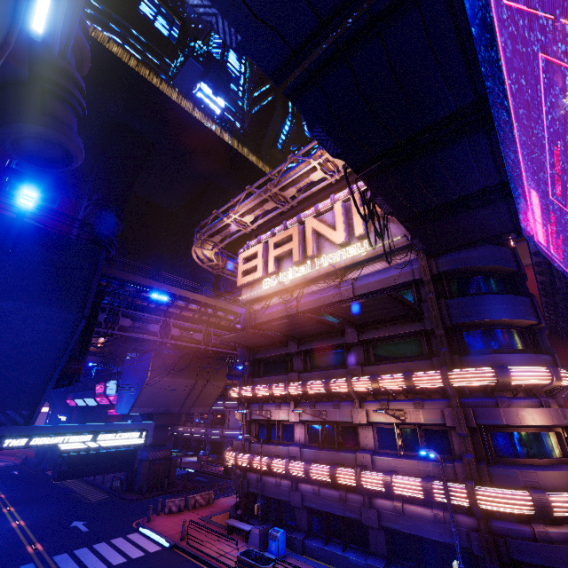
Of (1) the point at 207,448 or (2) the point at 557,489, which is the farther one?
(1) the point at 207,448

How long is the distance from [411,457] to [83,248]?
57.9 ft

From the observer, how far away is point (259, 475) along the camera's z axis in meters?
20.2

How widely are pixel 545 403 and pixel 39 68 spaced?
25068 millimetres

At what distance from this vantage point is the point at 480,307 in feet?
47.5

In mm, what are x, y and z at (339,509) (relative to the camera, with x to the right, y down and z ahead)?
(3094, 12601, 15844)

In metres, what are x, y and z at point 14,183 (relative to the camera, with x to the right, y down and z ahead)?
(-56.70, -21.20, 59.78)

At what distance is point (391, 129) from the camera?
29.1 ft

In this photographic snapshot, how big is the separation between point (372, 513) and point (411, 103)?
59.5 ft

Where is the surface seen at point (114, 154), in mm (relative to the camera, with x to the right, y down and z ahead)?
(-39514, -30180, 66375)

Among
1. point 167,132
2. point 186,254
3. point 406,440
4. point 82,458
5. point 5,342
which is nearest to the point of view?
point 5,342

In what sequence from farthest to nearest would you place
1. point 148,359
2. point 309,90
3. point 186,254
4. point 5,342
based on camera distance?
point 186,254 > point 148,359 > point 5,342 > point 309,90

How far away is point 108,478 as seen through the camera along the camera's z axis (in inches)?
1382

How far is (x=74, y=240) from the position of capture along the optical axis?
10219 mm

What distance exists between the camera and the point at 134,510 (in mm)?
24469

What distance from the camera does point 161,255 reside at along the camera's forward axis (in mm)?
79875

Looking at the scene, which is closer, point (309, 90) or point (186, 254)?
point (309, 90)

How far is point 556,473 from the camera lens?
1147 centimetres

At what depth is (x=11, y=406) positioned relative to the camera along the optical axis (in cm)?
987

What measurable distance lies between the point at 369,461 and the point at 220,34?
18.8 m

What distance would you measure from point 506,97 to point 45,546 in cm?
3138

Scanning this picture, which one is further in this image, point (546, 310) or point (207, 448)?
point (207, 448)

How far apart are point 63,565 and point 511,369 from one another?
25.6m
